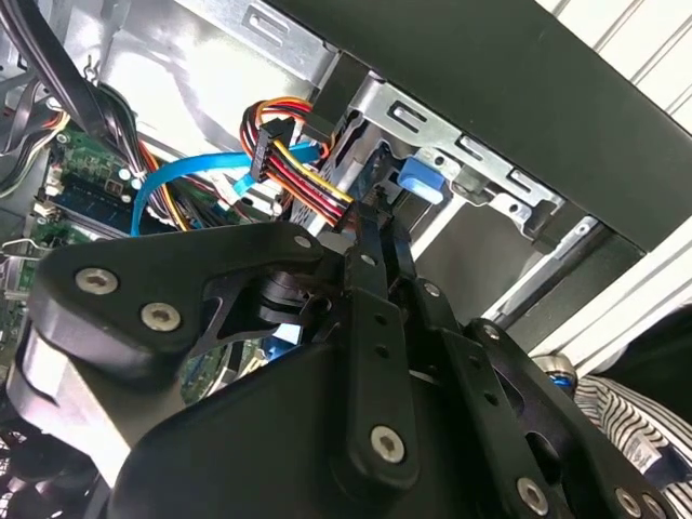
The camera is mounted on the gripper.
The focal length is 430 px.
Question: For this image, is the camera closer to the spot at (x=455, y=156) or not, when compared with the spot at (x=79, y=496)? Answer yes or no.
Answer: Yes.

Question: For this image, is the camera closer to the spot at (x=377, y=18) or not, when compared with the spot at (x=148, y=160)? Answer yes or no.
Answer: Yes.

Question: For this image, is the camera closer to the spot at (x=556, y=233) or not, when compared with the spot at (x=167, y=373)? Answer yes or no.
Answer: No.

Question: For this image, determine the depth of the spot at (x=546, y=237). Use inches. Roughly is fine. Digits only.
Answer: 6

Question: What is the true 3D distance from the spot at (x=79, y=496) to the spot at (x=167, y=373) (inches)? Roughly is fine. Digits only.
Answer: 14

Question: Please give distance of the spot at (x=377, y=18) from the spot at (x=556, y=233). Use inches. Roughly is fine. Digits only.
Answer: 4

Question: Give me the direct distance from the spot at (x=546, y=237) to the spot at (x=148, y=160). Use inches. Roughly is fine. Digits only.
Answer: 8

